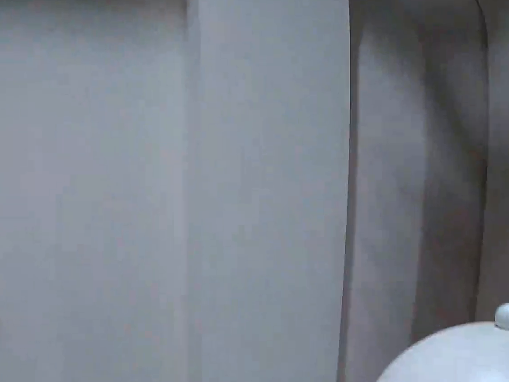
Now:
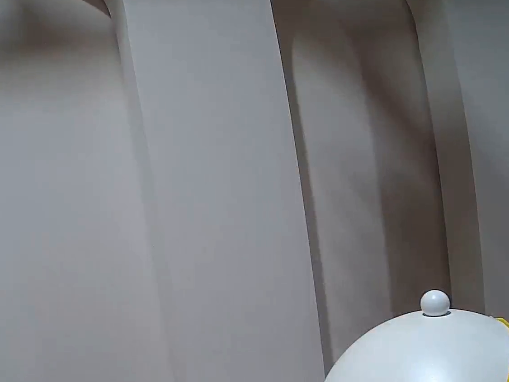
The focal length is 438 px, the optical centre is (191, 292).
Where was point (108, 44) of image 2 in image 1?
[177, 5]
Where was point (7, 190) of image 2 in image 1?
[53, 136]
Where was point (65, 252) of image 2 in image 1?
[101, 208]
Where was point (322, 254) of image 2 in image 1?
[355, 252]
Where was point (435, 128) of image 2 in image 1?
[489, 145]
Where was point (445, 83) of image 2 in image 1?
[507, 101]
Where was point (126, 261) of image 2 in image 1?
[159, 226]
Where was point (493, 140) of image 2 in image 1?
out of view
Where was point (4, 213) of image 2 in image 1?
[47, 159]
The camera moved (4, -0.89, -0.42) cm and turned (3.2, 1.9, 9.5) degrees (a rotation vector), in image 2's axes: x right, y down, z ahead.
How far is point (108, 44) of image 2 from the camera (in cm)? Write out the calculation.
Match in image 1: (177, 5)
Lens distortion: too large to triangulate
Depth ~ 154.1 cm
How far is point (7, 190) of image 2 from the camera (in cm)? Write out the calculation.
Match in image 1: (53, 136)
Lens distortion: small
Without the rotation = (53, 136) rotated by (-3.2, -1.9, -9.5) degrees = (18, 187)
Parallax in x = 18 - 7 = 11 px
Pixels from centre = 18 - 191 = -173 px
Depth = (focal length * move right - pixels from centre * move ahead) / parallax = (438 * 4 - (-173) * (-0.42)) / 11 = (1752 - 72.66) / 11 = 1679.34 / 11 = 152.7 cm
